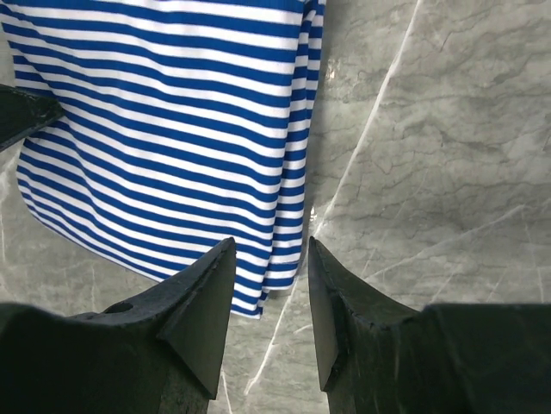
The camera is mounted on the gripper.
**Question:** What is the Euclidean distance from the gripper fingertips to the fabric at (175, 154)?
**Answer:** About 8.3 centimeters

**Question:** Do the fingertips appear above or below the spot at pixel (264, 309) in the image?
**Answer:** Above

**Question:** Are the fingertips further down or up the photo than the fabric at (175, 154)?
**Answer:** Down

